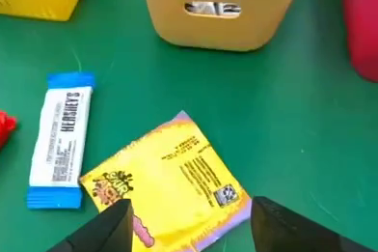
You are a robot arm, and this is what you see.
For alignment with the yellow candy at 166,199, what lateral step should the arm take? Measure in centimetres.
Left by 0.8 cm.
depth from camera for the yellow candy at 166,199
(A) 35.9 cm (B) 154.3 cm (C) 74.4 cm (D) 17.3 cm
(D)
